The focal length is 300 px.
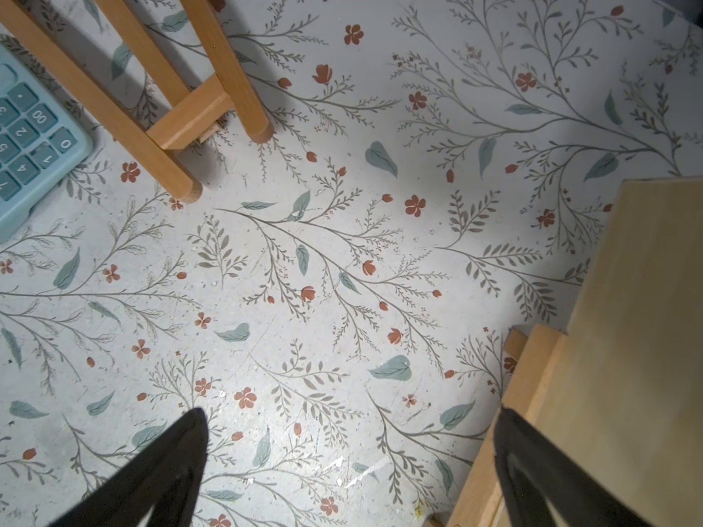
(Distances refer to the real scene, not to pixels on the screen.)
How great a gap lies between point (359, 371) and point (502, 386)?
116mm

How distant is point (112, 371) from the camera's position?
0.243 m

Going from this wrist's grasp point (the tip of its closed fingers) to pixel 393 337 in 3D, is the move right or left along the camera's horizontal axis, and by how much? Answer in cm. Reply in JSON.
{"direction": "right", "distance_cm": 3.2}

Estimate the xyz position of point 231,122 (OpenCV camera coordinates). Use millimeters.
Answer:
(-100, -109, 244)

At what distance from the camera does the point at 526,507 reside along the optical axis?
3.41 inches

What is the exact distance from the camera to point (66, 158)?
23.0 centimetres

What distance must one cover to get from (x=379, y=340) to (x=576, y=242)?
0.578 feet

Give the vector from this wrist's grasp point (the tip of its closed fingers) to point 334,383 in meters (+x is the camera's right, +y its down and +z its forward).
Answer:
(-0.016, 0.041, 0.145)

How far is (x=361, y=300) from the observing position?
0.241 m

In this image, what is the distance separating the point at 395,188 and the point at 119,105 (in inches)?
8.59

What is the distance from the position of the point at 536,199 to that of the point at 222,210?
25.7cm

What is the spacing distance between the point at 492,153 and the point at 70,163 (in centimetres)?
33.5

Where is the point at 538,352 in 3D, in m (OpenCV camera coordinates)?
(0.120, 0.053, 0.189)

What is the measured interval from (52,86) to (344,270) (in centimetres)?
28.4

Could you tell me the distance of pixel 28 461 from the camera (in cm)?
24.4

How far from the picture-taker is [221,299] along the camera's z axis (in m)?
0.243

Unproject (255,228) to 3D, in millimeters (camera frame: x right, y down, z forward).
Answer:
(-79, -27, 243)

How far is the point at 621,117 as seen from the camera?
236mm

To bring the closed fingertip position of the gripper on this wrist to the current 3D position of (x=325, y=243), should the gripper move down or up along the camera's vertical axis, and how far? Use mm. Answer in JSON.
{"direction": "up", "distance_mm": 64}

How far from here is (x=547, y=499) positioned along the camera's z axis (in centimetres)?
8.0

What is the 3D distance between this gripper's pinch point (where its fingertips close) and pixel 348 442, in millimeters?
168

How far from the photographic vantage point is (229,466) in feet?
0.793
